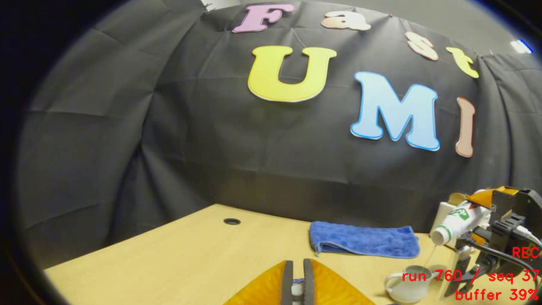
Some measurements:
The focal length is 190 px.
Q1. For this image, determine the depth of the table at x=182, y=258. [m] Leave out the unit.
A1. 0.32

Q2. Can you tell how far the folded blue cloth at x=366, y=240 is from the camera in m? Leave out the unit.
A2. 0.47

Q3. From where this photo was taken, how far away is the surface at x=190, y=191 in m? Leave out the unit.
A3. 0.82

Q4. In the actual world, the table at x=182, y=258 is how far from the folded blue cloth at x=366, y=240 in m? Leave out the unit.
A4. 0.51

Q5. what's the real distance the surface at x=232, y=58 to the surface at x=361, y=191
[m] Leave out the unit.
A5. 0.87

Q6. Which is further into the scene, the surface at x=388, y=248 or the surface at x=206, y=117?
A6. surface at x=206, y=117

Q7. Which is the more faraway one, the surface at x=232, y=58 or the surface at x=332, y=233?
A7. surface at x=232, y=58

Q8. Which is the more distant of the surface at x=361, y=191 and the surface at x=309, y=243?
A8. surface at x=361, y=191

